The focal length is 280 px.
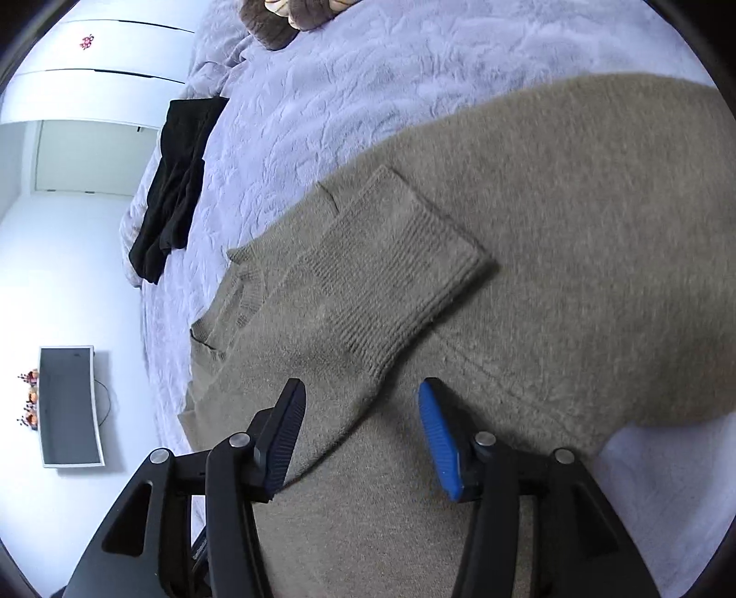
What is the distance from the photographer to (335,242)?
153 millimetres

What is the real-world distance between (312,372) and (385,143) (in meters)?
0.134

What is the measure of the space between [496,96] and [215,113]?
1.873 feet

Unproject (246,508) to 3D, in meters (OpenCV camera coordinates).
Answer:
(-0.028, 0.047, 0.053)

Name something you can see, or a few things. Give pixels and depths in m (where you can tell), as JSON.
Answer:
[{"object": "sweater", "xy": [574, 207], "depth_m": 0.073}, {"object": "screen", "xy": [69, 405]}, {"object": "black garment", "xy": [175, 183], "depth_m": 0.465}, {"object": "ribbed-cuff sleeve", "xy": [391, 267], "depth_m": 0.127}]

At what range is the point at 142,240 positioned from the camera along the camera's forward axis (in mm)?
543

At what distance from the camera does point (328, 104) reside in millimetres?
170

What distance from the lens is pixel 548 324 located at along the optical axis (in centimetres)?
8.0

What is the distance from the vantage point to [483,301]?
0.098 metres

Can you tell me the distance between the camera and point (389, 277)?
0.128 metres

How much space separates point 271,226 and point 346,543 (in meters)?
0.226

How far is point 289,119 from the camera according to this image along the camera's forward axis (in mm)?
207

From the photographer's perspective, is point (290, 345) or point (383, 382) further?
point (290, 345)

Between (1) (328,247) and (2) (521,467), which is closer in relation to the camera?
(2) (521,467)

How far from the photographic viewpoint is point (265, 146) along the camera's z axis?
230 millimetres

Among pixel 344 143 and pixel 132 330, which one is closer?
pixel 344 143

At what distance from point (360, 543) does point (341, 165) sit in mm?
228

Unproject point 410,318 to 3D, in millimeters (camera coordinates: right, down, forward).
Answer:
(21, 2, 119)
